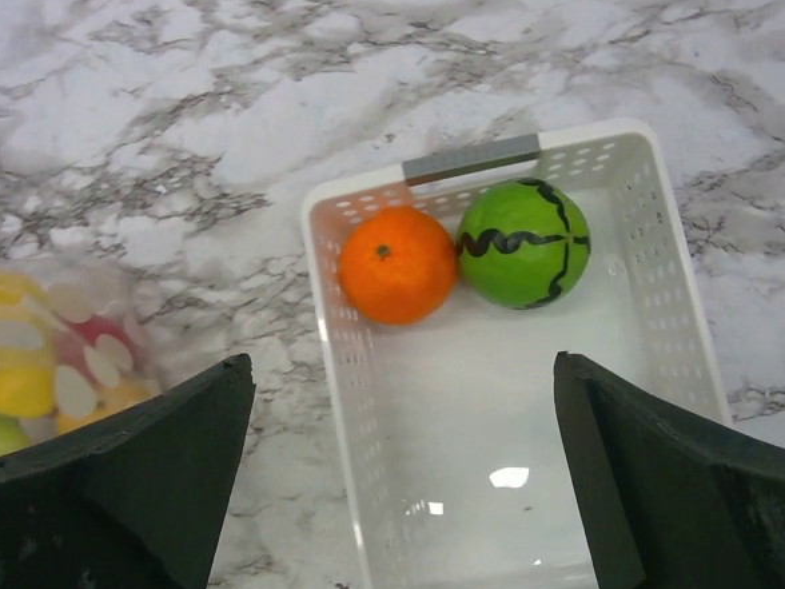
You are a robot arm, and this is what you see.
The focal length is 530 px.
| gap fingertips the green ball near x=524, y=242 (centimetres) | 16.1 |
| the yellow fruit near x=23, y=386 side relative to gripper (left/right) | left |
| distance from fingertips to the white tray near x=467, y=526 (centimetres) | 25.1 |
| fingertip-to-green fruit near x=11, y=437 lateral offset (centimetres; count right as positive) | -20.9 |
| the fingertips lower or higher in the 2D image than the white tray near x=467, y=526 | higher |
